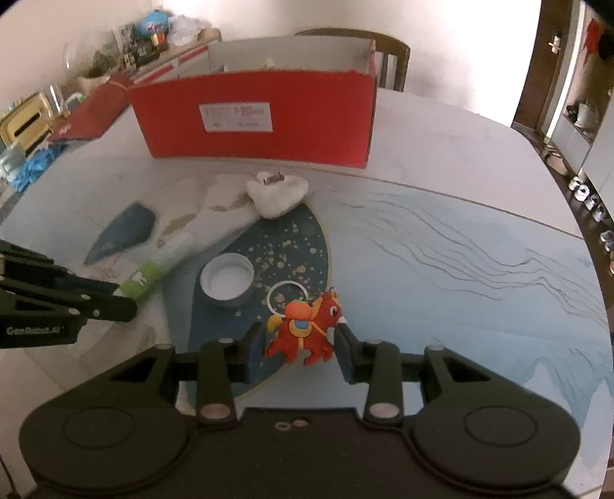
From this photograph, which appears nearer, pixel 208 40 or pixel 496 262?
pixel 496 262

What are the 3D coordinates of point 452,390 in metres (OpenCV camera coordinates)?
(0.039, 0.033, 0.060)

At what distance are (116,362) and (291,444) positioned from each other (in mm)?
192

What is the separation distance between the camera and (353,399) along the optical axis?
0.522 ft

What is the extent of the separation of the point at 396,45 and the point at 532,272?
3.141ft

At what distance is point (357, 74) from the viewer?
20.2 centimetres

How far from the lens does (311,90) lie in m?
0.23

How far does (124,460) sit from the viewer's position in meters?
0.04

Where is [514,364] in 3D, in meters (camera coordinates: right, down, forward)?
(0.160, 0.077, 0.159)

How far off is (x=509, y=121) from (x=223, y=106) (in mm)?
1235

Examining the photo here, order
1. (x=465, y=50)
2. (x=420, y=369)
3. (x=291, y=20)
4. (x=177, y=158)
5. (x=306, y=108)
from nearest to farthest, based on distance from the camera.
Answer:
(x=420, y=369)
(x=306, y=108)
(x=177, y=158)
(x=465, y=50)
(x=291, y=20)

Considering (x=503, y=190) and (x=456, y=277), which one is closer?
(x=456, y=277)

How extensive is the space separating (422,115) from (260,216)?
0.32 m

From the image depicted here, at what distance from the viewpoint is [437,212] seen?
25.0 centimetres

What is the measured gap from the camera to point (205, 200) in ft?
0.89

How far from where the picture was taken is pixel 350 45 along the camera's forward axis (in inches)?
13.08

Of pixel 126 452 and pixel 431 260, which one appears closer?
pixel 126 452

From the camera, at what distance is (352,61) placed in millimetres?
353

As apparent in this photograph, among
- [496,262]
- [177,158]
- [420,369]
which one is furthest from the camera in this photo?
[177,158]

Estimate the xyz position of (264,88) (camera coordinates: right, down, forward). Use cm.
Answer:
(-3.4, -16.2, 23.1)

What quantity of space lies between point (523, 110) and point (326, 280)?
121.67 inches

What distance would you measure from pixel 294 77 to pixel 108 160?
1.072 feet

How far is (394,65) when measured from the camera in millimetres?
833
